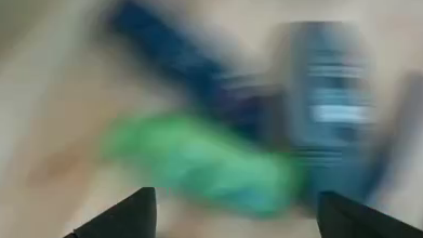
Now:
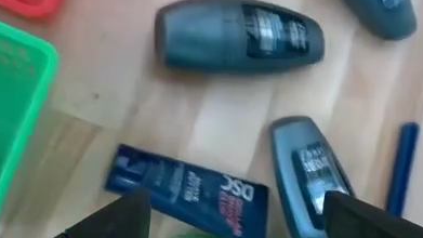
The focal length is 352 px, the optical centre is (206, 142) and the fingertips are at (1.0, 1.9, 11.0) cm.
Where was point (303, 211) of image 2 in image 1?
[308, 117]
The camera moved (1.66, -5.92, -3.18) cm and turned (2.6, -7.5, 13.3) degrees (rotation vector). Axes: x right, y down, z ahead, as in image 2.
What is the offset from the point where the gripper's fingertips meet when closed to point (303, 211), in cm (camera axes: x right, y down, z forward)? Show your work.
Same point in image 1: (308, 117)
Lens distortion: small
Without the rotation = (308, 117) rotated by (-2.6, 7.5, -13.3) degrees = (352, 103)
Parallax in y = 103 − 211 = -108 px
Pixels from centre = 103 − 142 = -39 px
Depth = (focal length × move down − pixels from centre × move ahead) ÷ parallax = (352 × (-5.92) − (-39) × (-3.18)) ÷ (-108) = (-2083.84 − 124.02) ÷ (-108) = -2207.86 ÷ (-108) = 20.4 cm
Right of the camera = (x − centre x) × depth ÷ focal length = (303 − 206) × 20.4 ÷ 352 = 5.6 cm
Down from the camera = (y − centre y) × depth ÷ focal length = (211 − 142) × 20.4 ÷ 352 = 4.0 cm
Offset = (right, down, depth) − fingertips = (5.6, 4.0, 20.4) − (1.0, 1.9, 11.0) = (4.6, 2.1, 9.4) cm
Between the fingers? no
